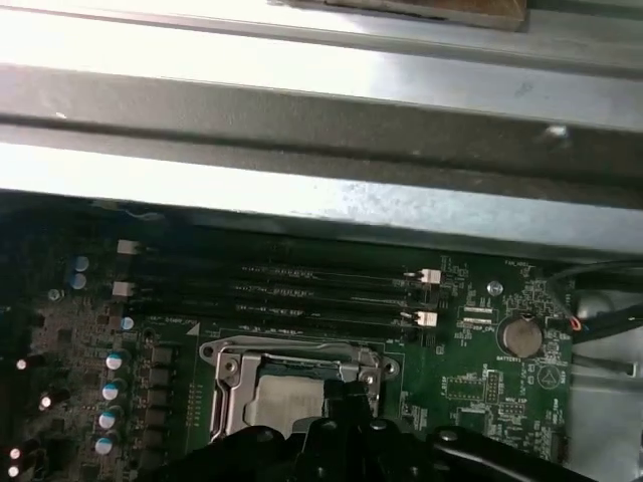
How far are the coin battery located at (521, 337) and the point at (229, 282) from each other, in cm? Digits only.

15.3

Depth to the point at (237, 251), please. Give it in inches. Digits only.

8.2

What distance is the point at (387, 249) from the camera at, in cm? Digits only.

20.9

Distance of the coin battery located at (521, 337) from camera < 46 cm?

yes

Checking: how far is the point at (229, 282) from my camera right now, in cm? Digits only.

20.6

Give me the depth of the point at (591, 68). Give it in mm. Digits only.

243

